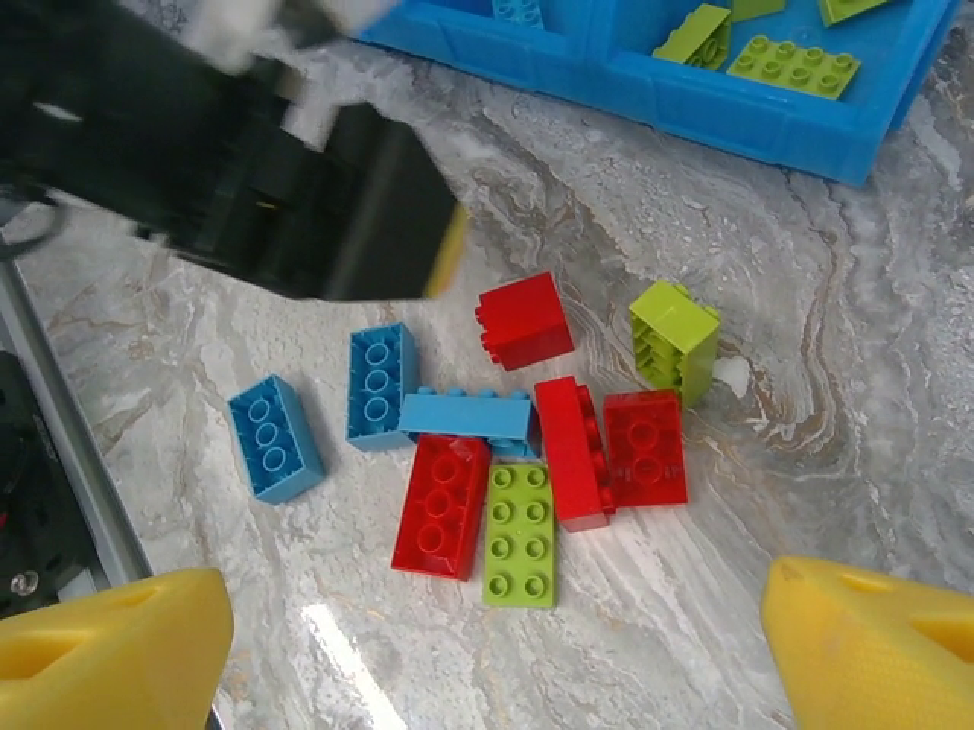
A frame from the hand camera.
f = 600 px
left or right: which way does the lime brick at (813, 72) go to reach the light blue brick at (506, 422)? Left.
In which vertical direction within the image would the gripper move away from the lime brick at (813, 72)? Down.
Hey, in this wrist-cam shot, is the light blue brick at (506, 422) down or up from the lime brick at (813, 72)? Down.
